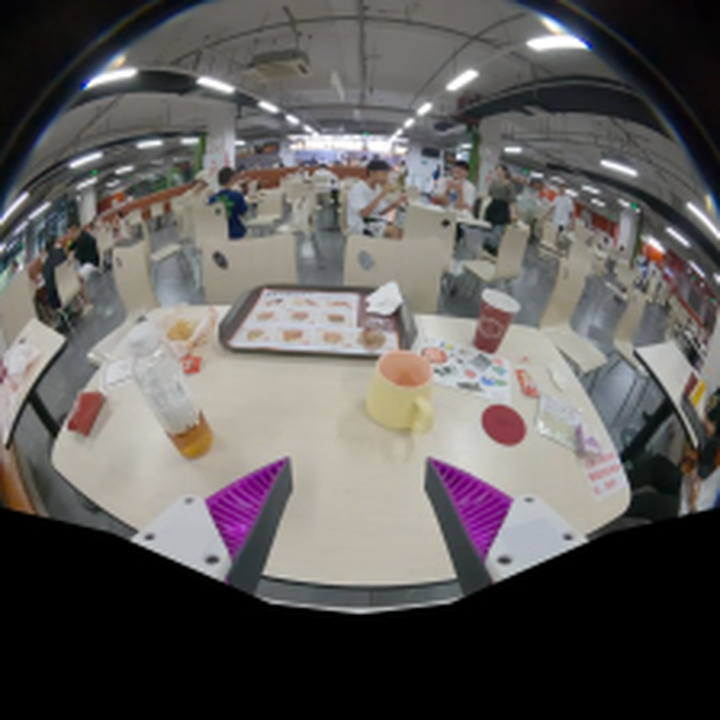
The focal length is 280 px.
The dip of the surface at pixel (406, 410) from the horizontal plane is 85 degrees.
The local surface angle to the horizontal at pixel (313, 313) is 1 degree.
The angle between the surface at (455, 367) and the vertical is 89 degrees.
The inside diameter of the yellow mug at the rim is 0.080 m.
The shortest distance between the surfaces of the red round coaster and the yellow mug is 0.114 m.
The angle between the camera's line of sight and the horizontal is 40 degrees.
